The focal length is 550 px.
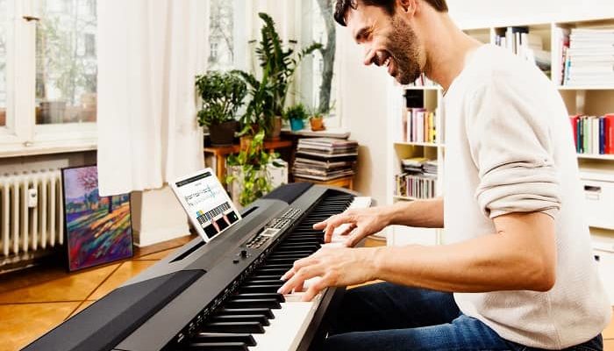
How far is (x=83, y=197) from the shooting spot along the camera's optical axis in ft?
11.6

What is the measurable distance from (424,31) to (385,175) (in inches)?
122

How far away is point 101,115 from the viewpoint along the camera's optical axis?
348 centimetres

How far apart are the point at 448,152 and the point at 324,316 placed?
0.44 meters

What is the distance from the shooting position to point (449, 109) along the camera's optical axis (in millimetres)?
1130

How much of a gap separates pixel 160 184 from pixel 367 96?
1.71 m

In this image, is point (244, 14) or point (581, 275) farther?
point (244, 14)

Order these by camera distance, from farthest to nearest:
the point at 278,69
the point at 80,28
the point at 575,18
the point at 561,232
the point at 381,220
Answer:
the point at 278,69 > the point at 80,28 > the point at 575,18 > the point at 381,220 > the point at 561,232

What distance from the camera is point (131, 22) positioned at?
3.55 metres

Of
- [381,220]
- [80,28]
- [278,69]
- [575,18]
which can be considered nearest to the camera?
[381,220]

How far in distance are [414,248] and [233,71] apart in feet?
10.9

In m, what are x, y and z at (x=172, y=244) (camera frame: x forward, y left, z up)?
(4.03, 0.98, -0.50)

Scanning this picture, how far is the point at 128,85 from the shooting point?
11.8ft

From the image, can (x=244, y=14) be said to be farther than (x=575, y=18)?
Yes

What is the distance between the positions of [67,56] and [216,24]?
1.35 metres

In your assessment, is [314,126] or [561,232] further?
[314,126]

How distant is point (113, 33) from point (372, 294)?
8.90 ft

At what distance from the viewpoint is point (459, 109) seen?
41.4 inches

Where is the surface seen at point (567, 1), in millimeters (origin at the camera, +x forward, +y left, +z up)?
(3375, -1600, 1067)

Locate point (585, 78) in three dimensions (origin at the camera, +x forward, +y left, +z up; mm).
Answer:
(2928, -1481, 515)

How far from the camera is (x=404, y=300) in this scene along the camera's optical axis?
1458mm

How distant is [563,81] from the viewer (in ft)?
9.91

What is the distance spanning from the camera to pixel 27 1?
3.26 metres
